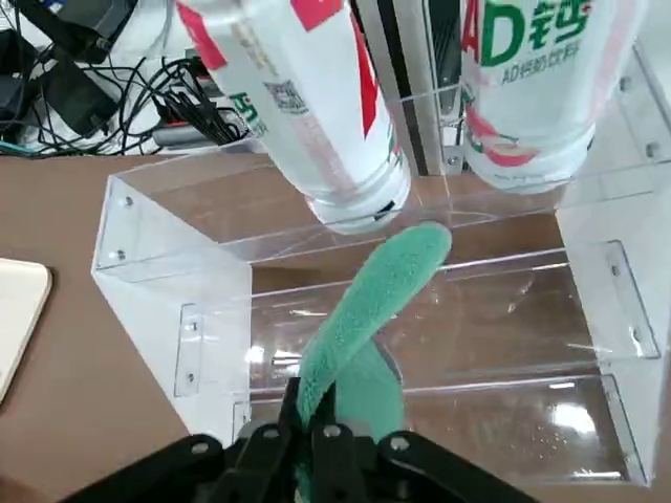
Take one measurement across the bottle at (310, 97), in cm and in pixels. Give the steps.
Physical size ≈ 5.4 cm
Edge pixels: (250, 128), (371, 68)
Size in pixels = sqrt((371 - 250)^2 + (128 - 68)^2) = 135 px
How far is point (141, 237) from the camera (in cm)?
31.2
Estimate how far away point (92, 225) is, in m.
0.60
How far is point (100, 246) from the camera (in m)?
0.28
